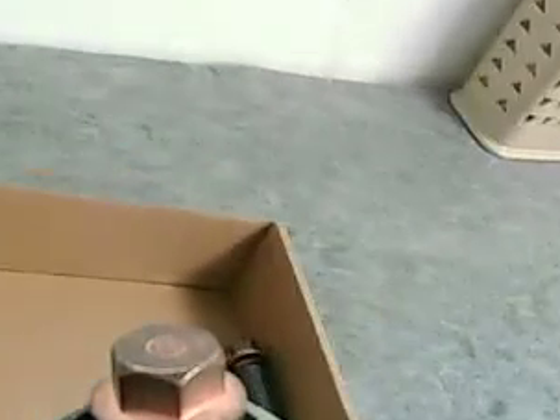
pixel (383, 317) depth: 0.486 metres
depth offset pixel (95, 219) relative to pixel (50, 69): -0.150 metres
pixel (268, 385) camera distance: 0.381 metres
